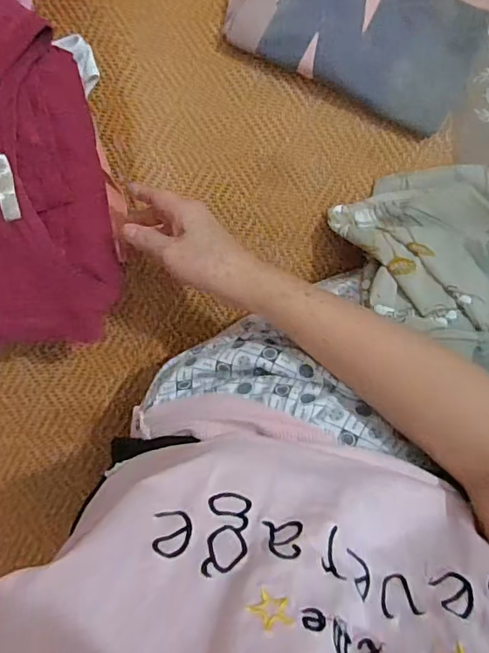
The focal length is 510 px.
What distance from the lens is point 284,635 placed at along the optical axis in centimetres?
21.0

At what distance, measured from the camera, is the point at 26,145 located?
0.422m

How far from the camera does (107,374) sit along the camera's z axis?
1.870 ft

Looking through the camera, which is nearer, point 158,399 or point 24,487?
point 158,399

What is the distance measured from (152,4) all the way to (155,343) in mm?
348

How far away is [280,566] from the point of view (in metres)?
0.237

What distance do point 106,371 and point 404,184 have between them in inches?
14.65

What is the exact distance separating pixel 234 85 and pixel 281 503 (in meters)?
0.410

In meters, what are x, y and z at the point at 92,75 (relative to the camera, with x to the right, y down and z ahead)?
(-0.154, -0.254, 0.504)

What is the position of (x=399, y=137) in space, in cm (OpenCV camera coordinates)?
(16.0, -19.5, 49.9)

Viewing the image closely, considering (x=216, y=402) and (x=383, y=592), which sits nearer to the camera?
(x=383, y=592)

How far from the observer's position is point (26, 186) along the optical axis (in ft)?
1.408

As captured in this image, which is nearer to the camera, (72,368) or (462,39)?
(462,39)

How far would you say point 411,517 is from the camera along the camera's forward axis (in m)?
0.320

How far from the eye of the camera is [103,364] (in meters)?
0.570

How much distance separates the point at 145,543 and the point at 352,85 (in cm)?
44.2

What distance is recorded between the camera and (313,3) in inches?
17.92

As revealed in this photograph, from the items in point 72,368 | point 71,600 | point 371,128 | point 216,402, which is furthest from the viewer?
point 72,368

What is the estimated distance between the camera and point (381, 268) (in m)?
0.437

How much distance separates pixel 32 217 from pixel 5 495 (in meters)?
0.315

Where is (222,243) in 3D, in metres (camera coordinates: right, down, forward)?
(-0.017, -0.065, 0.392)

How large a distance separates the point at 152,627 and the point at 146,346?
1.200 ft

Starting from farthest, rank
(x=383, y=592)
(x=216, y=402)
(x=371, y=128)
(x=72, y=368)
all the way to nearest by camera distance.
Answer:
(x=72, y=368)
(x=371, y=128)
(x=216, y=402)
(x=383, y=592)
